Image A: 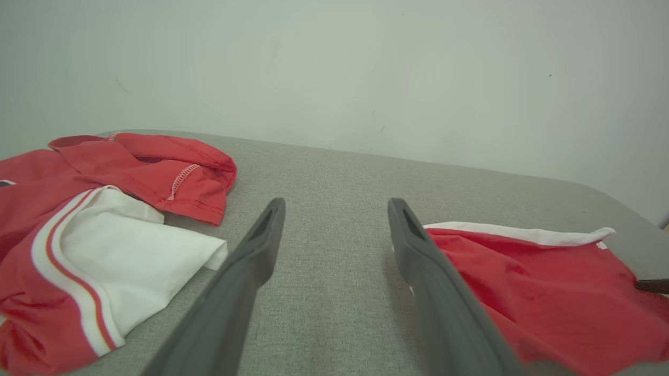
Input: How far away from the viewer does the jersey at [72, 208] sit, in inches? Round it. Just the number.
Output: 7
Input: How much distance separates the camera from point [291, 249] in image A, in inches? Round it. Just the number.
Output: 9
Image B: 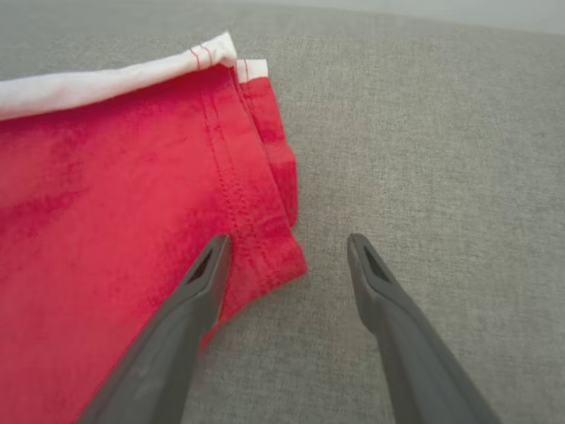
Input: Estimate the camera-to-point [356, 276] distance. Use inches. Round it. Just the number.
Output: 4
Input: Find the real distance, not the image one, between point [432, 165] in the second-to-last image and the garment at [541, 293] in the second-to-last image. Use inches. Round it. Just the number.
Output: 11
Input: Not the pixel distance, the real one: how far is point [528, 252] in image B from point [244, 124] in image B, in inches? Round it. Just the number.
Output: 5
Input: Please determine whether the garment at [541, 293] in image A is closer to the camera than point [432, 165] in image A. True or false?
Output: true
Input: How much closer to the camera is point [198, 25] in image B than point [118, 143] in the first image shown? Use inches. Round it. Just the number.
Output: 3
